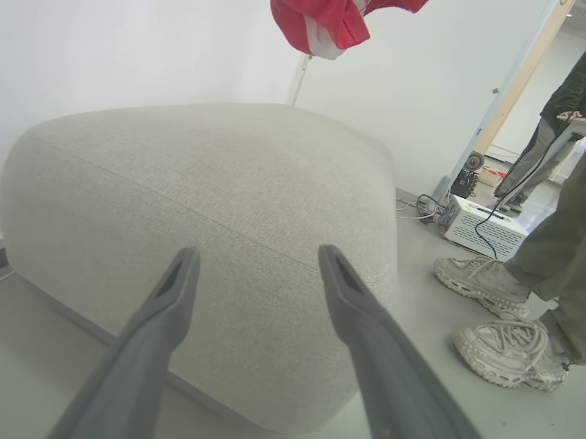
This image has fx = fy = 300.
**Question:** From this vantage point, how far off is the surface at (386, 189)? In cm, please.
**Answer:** 56.0 cm.

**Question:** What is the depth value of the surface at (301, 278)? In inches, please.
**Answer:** 11.8 in.

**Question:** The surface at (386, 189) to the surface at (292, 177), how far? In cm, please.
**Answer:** 22.2 cm.

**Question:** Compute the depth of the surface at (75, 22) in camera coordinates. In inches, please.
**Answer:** 19.5 in.

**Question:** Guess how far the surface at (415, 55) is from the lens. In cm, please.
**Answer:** 139.9 cm.

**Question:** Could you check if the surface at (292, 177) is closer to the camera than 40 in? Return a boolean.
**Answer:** True

